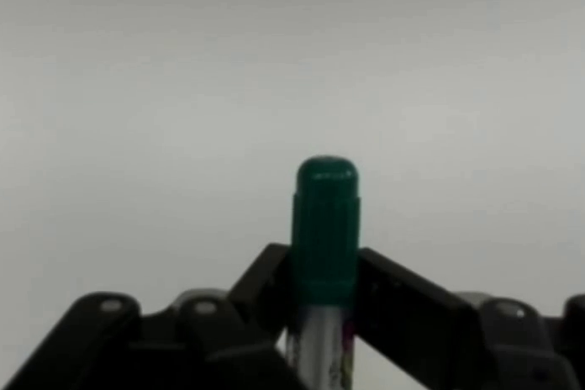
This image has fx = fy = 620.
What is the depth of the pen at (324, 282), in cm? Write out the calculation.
Physical size ≈ 1.5 cm
Endpoints: (293, 281), (355, 284)
Apparent size = sqrt((355 - 293)^2 + (284 - 281)^2) = 62 px
Distance from the camera = focal length * physical size / apparent size = 620 * 1.5 / 62 = 15.0 cm
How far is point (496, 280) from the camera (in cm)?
27.1
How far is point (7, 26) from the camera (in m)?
0.308
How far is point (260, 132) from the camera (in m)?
0.290
